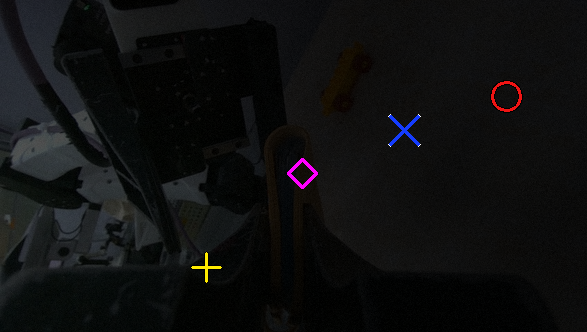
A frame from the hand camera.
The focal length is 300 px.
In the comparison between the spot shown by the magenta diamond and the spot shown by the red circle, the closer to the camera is the spot shown by the magenta diamond.
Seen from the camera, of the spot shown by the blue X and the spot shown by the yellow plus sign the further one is the spot shown by the blue X.
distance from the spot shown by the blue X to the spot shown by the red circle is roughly 11.1 cm
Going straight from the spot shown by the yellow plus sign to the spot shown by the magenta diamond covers 5.8 cm.
